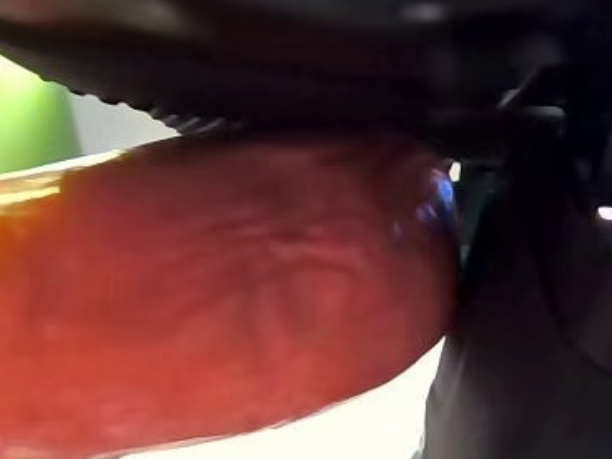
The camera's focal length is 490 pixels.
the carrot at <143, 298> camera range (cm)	6
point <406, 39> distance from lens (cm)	5
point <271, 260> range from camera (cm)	6
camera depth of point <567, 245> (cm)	4
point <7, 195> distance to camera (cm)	7
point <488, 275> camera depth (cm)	6
